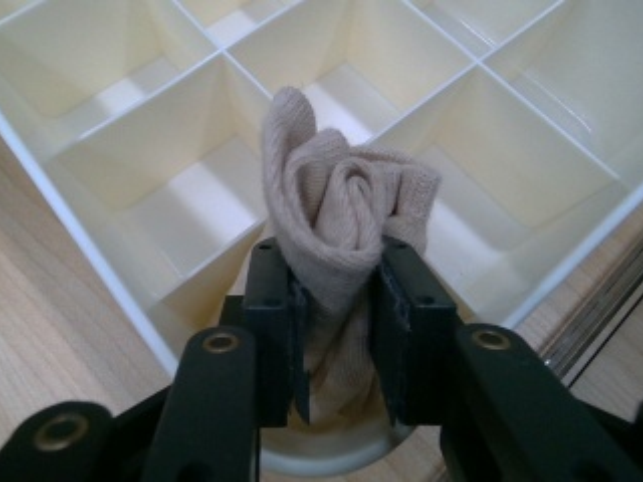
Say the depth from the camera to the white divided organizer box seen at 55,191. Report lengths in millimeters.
~92 mm
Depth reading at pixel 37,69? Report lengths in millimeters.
~160 mm
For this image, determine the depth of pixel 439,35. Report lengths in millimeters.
~154 mm
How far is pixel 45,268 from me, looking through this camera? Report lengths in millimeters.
~163 mm
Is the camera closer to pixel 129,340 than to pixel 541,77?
yes
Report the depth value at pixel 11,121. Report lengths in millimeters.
~103 mm
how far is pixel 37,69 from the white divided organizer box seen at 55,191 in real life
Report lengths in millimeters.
~101 mm
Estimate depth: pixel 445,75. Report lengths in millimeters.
~163 mm
